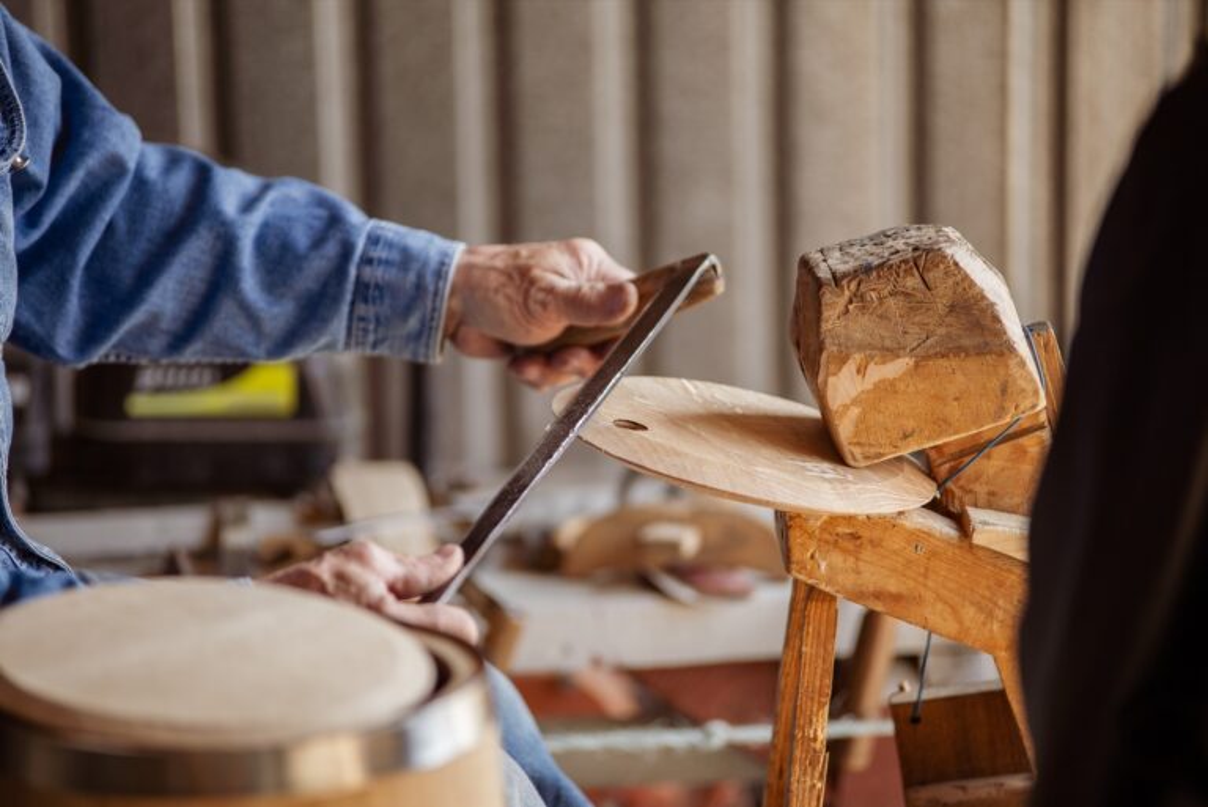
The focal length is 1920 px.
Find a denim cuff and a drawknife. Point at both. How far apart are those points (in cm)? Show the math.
Denim cuff: at (401, 293), depth: about 160.3 cm
Drawknife: at (587, 398), depth: about 128.7 cm
Offset in the image plane: about 18.1 cm
Depth offset = 160.3 - 128.7 = 31.6 cm
Straight-line distance = sqrt(offset in the image plane^2 + depth offset^2) = sqrt(18.1^2 + 31.6^2) = 36.4 cm
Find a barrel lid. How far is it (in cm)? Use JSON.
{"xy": [743, 449], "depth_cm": 127.5}
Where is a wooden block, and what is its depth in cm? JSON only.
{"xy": [908, 342], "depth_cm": 127.1}
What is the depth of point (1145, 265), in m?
0.91
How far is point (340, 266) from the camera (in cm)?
160.0
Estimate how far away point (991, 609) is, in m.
1.30
